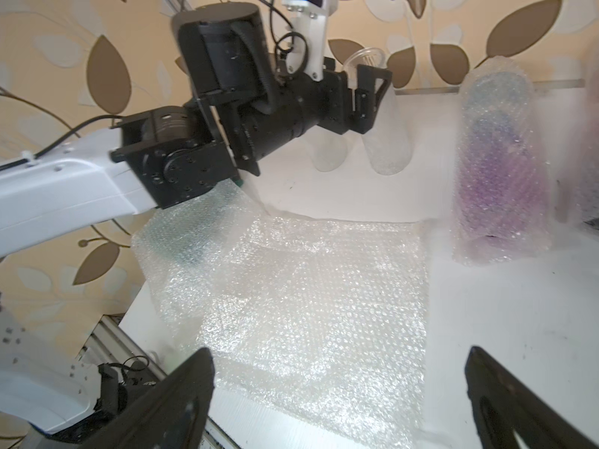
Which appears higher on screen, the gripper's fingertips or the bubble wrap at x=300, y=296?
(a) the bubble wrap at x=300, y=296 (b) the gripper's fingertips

a

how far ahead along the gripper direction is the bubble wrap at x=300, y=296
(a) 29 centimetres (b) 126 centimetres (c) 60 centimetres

a

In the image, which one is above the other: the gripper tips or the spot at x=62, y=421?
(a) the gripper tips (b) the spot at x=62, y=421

a

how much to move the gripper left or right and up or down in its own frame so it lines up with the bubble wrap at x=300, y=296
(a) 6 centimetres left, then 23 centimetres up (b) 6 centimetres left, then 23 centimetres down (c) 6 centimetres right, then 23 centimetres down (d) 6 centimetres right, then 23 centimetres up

b

